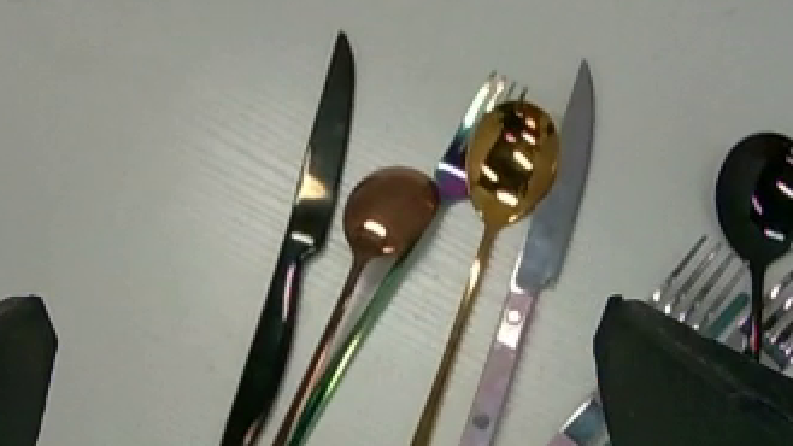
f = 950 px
> With image x growing to the right, if the target is the pink-handled knife seen at (553, 225) and the gripper is at the black spoon seen at (767, 189), is the error (target x minus gripper x) positive or negative?
negative
> After mirroring the image top-to-bottom, which would appear higher, the silver fork seen at (500, 87) or the black spoon seen at (767, 189)?
the black spoon
> Would pulling the black spoon seen at (767, 189) toward the pink-handled knife seen at (553, 225) mean dragging it to the left in the image?
yes
